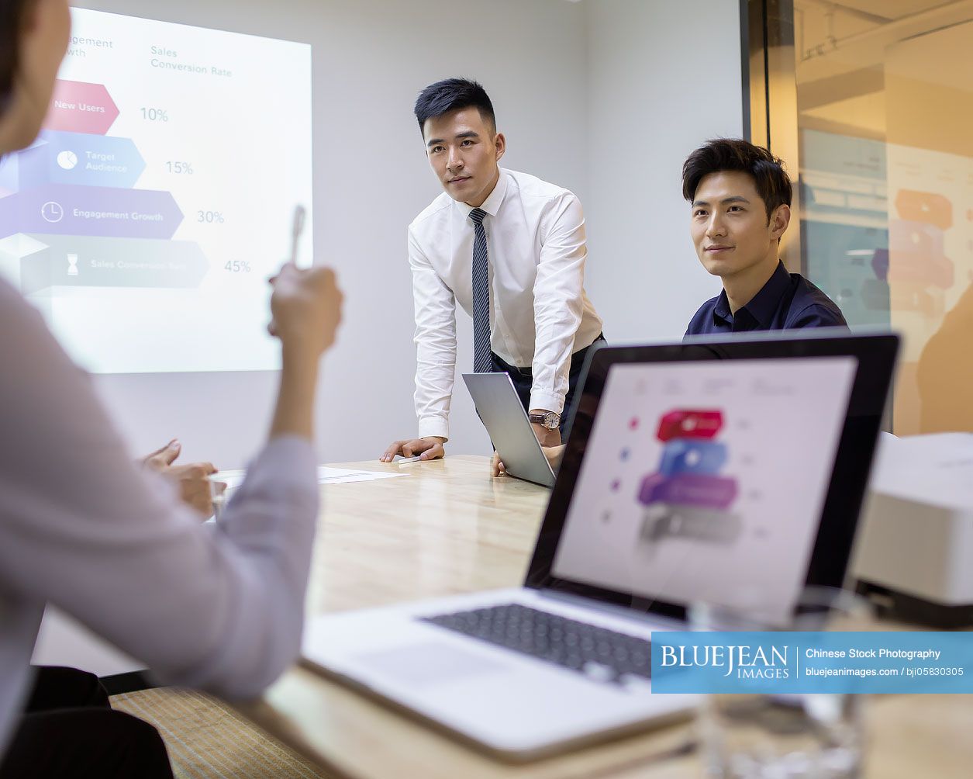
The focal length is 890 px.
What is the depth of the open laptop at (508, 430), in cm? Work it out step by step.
Endpoints: (482, 373), (535, 484)
Physical size ≈ 25.5 cm
Size in pixels = √((535 − 482)² + (484 − 373)²) = 123 px
Depth = focal length × physical size ÷ size in pixels = 890 × 25.5 ÷ 123 = 184.5 cm
